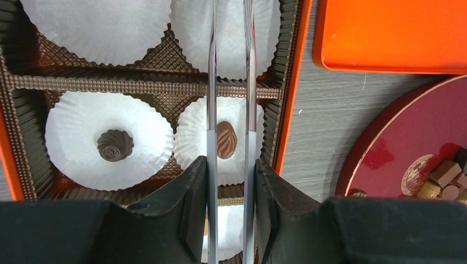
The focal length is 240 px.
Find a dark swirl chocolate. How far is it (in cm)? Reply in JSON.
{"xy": [115, 145], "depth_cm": 20.3}
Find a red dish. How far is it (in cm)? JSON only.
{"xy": [414, 137], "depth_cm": 31.6}
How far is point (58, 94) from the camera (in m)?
0.19
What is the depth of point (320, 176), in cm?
30.2
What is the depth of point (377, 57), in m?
0.26
